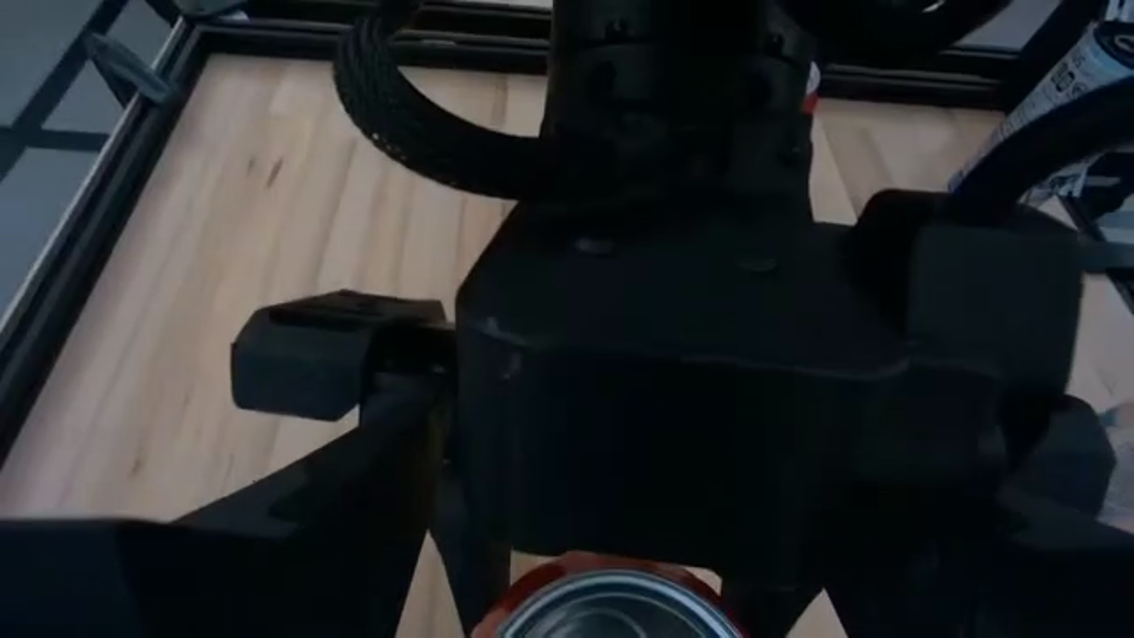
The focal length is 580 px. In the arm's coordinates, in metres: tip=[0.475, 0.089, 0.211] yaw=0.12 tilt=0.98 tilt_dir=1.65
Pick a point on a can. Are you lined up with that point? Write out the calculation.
Can: at (1095, 62)
Spot straight below the gripper: (565, 620)
Error right in the image ≈ 0.293 m
Error up in the image ≈ 0.266 m
Image right, in the arm's axes = (cos(yaw), sin(yaw)) = (cos(0.12), sin(0.12)) = (0.993, 0.120)
Image up, in the arm's axes = (-sin(yaw), cos(yaw)) = (-0.120, 0.993)
Move = error right * image right + error up * image up = 0.293 * (0.993, 0.120) + 0.266 * (-0.120, 0.993) = (0.259, 0.299) m
Target = tip + move = (0.475, 0.089) + (0.259, 0.299) = (0.734, 0.388) m
Length of the move = sqrt(0.259^2 + 0.299^2) = 0.396 m
Lined up (within 0.02 m)? 0.396 >= 0.02, so no
